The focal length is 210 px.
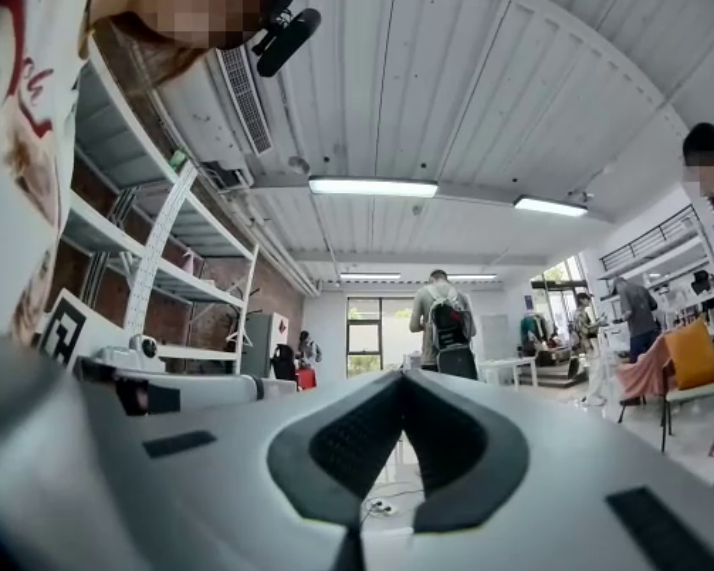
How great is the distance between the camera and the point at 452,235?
130.21 inches

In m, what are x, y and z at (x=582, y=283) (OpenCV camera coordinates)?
(6.325, 0.085, 4.056)

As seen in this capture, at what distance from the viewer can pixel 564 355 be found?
3.819 m

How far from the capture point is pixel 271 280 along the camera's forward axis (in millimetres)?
4017

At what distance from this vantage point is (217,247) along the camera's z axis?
1.757 meters

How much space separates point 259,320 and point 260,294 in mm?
1024

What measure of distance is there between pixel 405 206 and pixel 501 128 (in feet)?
5.022

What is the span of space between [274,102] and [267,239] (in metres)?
1.884

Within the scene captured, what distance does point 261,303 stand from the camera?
357.2 centimetres

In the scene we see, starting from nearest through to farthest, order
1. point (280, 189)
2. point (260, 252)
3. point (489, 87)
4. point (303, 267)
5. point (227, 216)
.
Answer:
1. point (489, 87)
2. point (280, 189)
3. point (227, 216)
4. point (260, 252)
5. point (303, 267)

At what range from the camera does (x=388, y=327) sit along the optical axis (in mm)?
5348

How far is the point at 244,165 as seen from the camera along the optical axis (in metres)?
1.863

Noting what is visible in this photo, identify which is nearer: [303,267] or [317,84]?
[317,84]

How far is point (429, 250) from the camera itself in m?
3.917

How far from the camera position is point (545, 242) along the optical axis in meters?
3.202

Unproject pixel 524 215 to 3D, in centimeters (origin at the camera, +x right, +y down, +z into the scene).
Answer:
(253.1, -106.4, 254.0)

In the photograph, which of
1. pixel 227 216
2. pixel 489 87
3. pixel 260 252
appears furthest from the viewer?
pixel 260 252

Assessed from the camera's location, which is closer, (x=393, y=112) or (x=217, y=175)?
(x=393, y=112)

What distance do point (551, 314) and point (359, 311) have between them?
5380mm

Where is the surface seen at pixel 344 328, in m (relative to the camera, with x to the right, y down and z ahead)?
(-0.338, 1.108, 5.538)

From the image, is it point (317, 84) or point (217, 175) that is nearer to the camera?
point (317, 84)

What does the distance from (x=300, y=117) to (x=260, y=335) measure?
2.373 m

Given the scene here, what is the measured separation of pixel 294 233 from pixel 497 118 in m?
3.247
